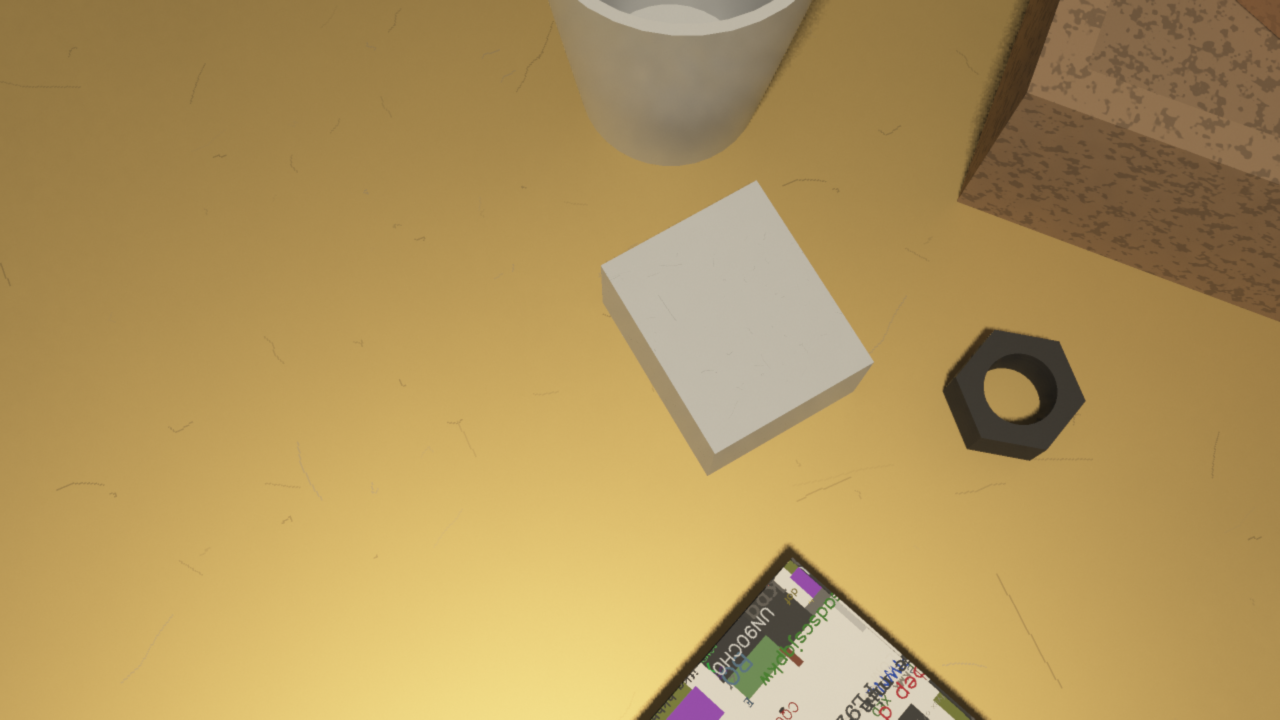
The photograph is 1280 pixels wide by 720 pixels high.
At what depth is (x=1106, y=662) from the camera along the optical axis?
15.05 inches

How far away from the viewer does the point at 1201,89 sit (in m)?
0.42

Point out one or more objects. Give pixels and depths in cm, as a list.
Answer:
- nut (1046, 380): 39.2 cm

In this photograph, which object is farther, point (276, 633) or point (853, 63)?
point (853, 63)

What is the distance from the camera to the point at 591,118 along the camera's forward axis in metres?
0.41

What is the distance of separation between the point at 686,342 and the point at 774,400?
0.03m

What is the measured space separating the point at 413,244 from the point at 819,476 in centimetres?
14.0

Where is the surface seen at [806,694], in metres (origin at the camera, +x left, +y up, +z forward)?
(-0.043, -0.087, 0.356)

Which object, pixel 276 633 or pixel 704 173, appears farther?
pixel 704 173

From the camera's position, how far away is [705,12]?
1.404ft

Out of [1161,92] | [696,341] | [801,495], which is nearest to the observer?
[696,341]

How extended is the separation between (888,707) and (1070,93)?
0.539ft

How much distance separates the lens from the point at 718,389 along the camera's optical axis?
0.37 metres

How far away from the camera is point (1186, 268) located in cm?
40.0

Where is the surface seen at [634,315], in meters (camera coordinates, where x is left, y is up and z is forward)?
(0.002, 0.012, 0.371)

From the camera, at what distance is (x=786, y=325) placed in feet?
1.22

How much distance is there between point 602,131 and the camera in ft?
1.36

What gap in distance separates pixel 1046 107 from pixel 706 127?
0.09 meters
